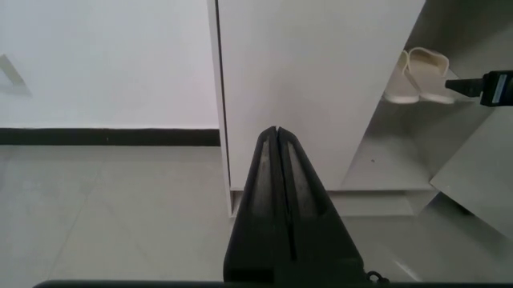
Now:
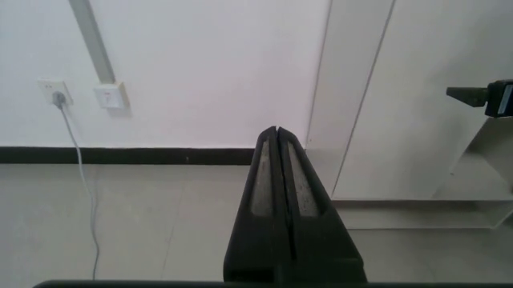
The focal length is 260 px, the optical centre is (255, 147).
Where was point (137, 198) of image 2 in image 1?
[45, 181]
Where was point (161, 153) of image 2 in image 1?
[73, 132]
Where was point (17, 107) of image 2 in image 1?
out of view
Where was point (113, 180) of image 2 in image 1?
[24, 161]
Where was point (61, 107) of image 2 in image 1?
out of view
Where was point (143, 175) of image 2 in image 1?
[56, 156]
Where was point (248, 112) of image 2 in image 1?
[156, 88]
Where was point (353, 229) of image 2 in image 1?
hidden
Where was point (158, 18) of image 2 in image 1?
out of view
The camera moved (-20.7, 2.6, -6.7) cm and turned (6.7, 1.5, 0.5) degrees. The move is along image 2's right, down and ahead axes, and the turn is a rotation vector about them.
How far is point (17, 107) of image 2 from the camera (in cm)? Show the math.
Same point in image 1: out of view, so can't triangulate
Depth by eye ~ 58.0 cm
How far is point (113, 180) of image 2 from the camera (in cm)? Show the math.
Same point in image 1: (24, 161)
Lens distortion: too large to triangulate
Depth by eye ~ 65.3 cm
